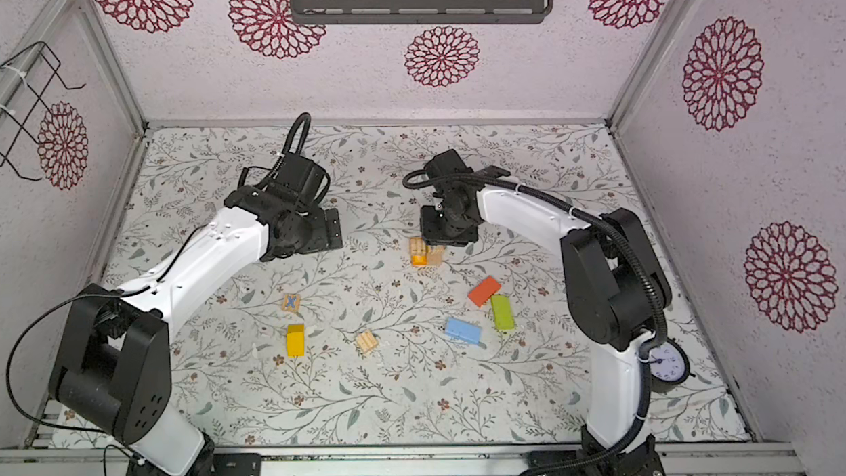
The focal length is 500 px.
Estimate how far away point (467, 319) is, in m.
0.923
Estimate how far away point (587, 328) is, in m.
0.565
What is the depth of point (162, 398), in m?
0.486
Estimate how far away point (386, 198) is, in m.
1.103
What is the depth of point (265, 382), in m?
0.850
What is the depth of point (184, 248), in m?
0.537
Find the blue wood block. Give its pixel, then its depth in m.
(456, 328), 0.902 m
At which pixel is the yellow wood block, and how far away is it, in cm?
(295, 335), 88.4 cm
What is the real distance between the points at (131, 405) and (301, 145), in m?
0.463
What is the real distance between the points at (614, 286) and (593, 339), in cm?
7.2
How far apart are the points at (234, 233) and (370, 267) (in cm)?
46.4
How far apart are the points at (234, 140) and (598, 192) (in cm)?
83.8
